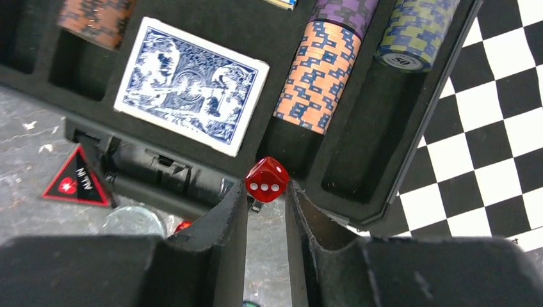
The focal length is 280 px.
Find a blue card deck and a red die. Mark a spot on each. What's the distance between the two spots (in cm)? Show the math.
Blue card deck: pixel (192, 83), depth ≈ 18.6 cm
Red die: pixel (267, 178), depth ≈ 14.3 cm
Gap across the image ≈ 7.9 cm
Depth gap = 18.6 - 14.3 = 4.3 cm
Straight-line distance = sqrt(gap across the image^2 + depth gap^2) = sqrt(7.9^2 + 4.3^2) = 9.0 cm
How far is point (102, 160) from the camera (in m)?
0.22
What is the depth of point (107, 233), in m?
0.26
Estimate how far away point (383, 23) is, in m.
0.19
